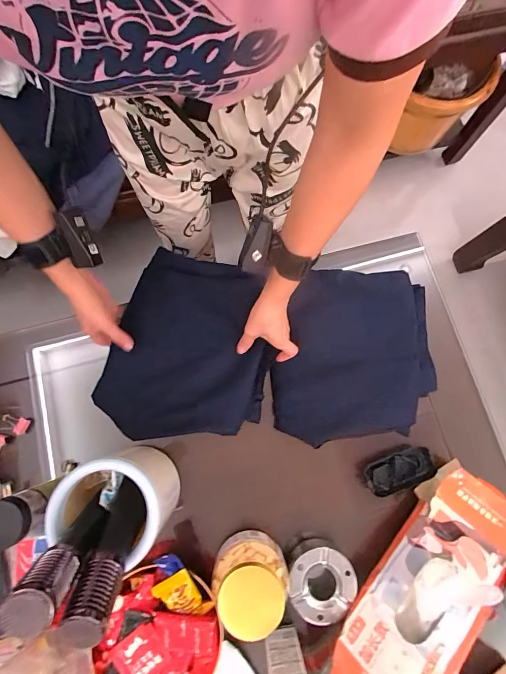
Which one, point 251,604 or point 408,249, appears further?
point 408,249

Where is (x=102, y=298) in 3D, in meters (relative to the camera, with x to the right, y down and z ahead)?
(-0.218, -0.056, 0.478)

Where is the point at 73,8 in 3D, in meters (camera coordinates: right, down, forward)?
(-0.099, -0.181, 0.181)

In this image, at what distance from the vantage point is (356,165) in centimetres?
30.2

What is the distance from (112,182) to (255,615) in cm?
91.1

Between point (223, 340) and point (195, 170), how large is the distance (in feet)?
0.993

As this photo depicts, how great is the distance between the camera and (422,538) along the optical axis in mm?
476

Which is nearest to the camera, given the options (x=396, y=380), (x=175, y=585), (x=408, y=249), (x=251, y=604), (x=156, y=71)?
(x=156, y=71)

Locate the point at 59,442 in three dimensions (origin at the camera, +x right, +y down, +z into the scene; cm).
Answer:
(-138.7, 75.4, 236.1)

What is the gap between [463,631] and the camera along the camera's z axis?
43.4 centimetres

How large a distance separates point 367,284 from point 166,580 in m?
0.528

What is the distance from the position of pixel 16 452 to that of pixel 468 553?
722mm

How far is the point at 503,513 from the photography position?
47.3 centimetres

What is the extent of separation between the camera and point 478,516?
474 mm

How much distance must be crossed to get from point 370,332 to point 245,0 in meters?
0.452

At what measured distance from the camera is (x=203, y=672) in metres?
0.451

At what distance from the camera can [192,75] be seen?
23.2 cm

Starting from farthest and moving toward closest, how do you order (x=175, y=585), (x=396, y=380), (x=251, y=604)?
(x=396, y=380) → (x=175, y=585) → (x=251, y=604)

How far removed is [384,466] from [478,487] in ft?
0.420

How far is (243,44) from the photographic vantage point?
20.4 cm

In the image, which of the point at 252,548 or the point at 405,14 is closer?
the point at 405,14

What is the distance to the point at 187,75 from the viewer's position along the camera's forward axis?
232 millimetres

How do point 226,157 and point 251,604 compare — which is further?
point 226,157
